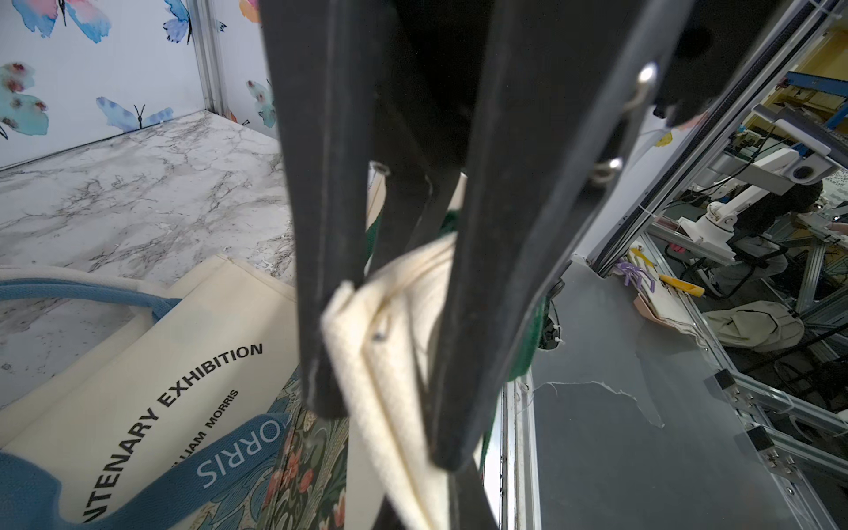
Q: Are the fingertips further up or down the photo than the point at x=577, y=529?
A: Up
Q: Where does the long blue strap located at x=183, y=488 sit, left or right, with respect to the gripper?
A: Left
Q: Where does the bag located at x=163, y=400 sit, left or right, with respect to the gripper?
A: Left
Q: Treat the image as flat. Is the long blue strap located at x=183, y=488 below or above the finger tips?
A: Below
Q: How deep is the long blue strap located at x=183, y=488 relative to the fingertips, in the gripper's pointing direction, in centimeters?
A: About 7.6 cm
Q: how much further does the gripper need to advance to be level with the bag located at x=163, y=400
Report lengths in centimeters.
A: About 13.8 cm
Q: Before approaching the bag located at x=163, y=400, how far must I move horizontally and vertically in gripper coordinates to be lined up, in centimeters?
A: 25.2 cm to the left and 14.3 cm down
